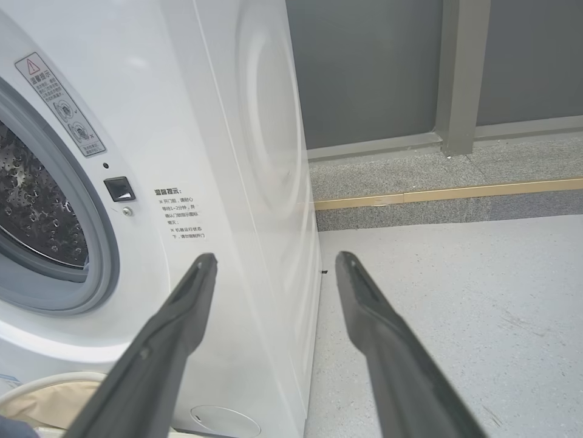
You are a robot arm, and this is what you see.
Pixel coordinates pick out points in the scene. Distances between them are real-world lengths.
the point at (152, 385) / the point at (469, 326) distance = 0.703 m.
camera-to-point at (248, 317) distance = 0.291 m.
farthest of the point at (493, 123) and the point at (469, 326) = The point at (493, 123).
camera-to-point at (365, 161) distance = 1.088 m.
the point at (336, 183) range from camera = 0.999 m.
camera range to the point at (152, 385) = 0.063 m.
depth of the point at (164, 193) = 0.227 m.
line length the point at (164, 193) to the point at (336, 183) = 0.816 m.
